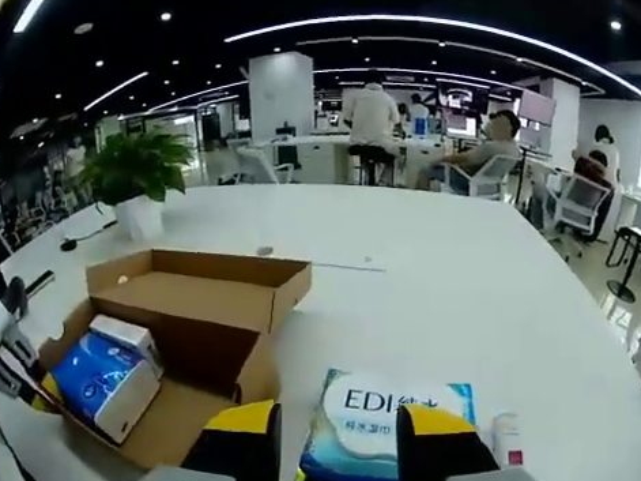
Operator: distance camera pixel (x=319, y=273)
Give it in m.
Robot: approximately 0.503 m
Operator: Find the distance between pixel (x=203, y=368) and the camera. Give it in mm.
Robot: approximately 279 mm
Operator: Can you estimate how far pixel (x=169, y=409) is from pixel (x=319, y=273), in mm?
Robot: approximately 331 mm
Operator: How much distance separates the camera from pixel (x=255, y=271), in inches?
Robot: approximately 15.8 in
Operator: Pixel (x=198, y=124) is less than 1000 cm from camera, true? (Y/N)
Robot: Y
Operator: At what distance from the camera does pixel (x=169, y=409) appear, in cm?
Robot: approximately 24.5 cm
